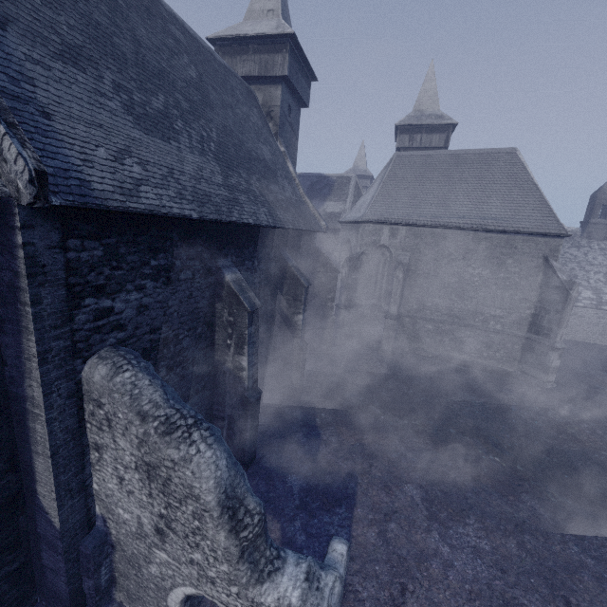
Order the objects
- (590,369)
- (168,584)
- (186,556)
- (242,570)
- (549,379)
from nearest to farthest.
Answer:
(242,570) < (186,556) < (168,584) < (549,379) < (590,369)

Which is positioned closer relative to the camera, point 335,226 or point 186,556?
point 186,556

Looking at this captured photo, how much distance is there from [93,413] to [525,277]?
1825cm

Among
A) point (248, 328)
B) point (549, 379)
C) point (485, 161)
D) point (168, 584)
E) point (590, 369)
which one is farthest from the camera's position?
point (590, 369)

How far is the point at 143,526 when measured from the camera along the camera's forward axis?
4.85 meters

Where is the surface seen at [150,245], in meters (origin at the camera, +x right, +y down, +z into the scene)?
(-2.83, -1.08, 5.60)

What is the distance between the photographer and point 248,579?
430 cm

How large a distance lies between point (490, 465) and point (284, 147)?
15.9 meters

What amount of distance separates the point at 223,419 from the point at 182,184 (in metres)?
6.19

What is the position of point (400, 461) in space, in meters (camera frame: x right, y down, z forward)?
(3.09, 5.01, 9.63)

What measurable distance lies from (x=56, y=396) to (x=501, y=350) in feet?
60.9

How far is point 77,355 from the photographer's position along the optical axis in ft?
15.0

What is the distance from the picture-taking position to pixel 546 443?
11.1m

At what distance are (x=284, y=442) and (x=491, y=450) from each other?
718 cm

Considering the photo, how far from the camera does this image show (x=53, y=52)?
484cm

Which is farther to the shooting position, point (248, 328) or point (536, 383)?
point (536, 383)

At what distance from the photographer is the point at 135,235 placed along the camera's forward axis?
525 centimetres

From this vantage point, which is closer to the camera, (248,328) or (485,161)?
(248,328)

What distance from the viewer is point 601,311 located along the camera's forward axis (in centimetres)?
2367

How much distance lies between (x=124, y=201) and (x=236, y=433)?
21.6 ft

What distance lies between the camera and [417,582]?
627 centimetres

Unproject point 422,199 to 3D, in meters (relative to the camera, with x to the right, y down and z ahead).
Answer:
(7.00, -6.11, 17.84)

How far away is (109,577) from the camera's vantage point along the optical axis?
5.45 meters
